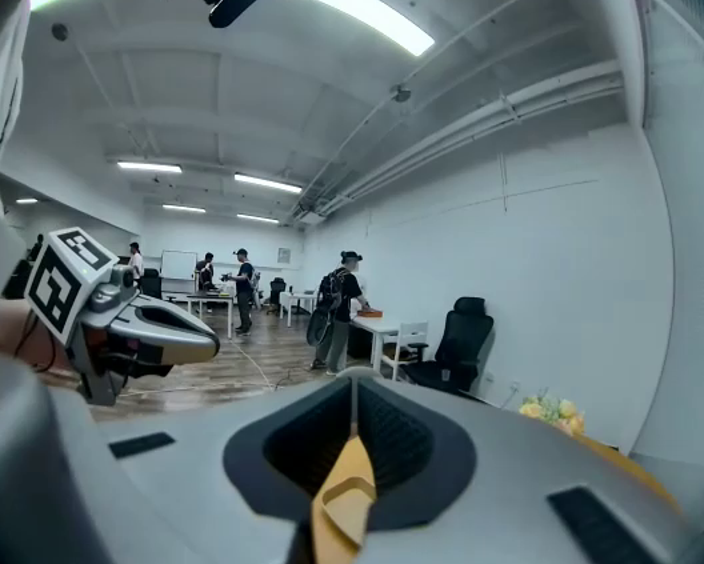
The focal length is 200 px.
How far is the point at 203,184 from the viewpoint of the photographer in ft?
14.360

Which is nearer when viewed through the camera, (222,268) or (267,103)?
(267,103)

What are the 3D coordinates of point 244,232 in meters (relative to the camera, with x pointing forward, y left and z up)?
(5.625, 3.283, 1.503)

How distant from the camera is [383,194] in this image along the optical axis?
11.390 ft

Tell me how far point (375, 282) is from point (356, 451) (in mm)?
3082

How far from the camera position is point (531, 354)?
1.360 meters

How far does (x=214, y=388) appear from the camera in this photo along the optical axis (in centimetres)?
169.7

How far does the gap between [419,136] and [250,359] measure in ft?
13.178

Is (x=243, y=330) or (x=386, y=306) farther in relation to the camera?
(x=243, y=330)

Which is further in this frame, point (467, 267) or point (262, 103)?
point (262, 103)

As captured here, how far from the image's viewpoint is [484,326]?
5.441 feet

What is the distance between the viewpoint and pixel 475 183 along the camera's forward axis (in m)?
1.947

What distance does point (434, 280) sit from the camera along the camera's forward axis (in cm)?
243.0

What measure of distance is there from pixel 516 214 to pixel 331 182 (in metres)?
3.649

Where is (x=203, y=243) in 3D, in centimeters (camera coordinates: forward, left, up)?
(528.2, 455.5, 117.1)

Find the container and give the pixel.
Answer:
[340, 492]

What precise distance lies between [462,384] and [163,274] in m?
7.773

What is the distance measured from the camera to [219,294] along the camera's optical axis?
3388 mm
